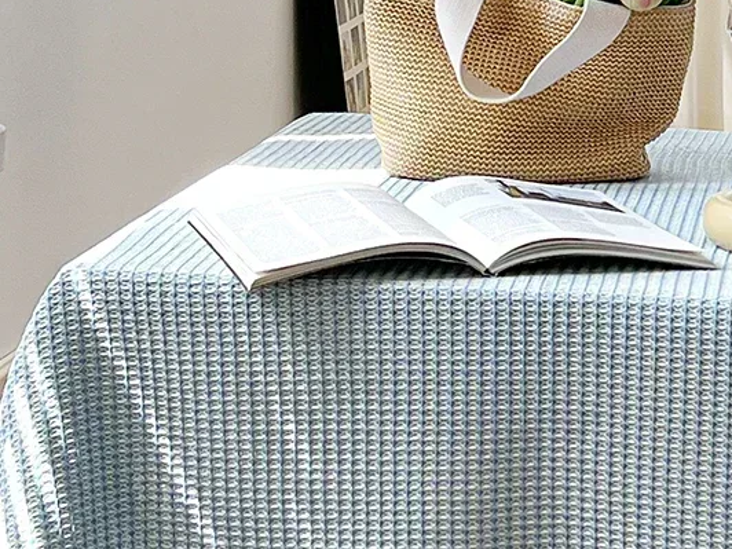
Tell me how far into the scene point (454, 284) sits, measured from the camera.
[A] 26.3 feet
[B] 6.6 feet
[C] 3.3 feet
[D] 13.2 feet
B
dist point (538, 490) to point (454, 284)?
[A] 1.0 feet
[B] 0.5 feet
B
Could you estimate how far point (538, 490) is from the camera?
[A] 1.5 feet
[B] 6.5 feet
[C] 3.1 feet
B
